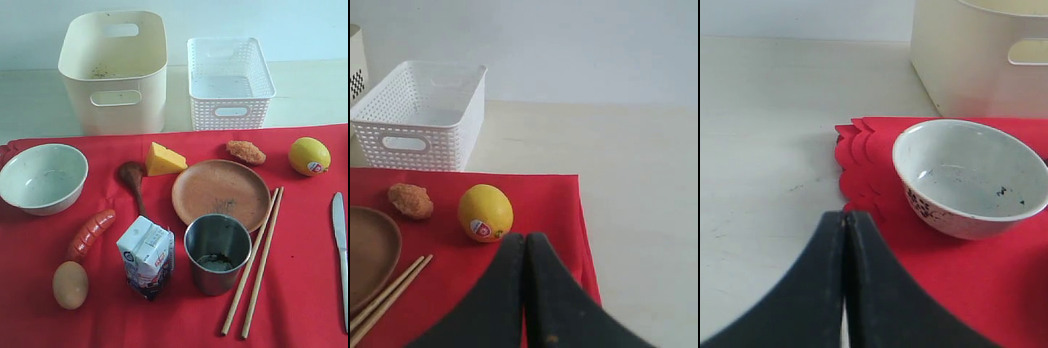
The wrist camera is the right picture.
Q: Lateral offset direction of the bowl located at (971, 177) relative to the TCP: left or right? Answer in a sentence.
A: Relative to my fingers, the bowl located at (971, 177) is on my right.
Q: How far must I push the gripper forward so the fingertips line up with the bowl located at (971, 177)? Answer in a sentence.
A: The axial distance from the jaws to the bowl located at (971, 177) is 23.3 centimetres.
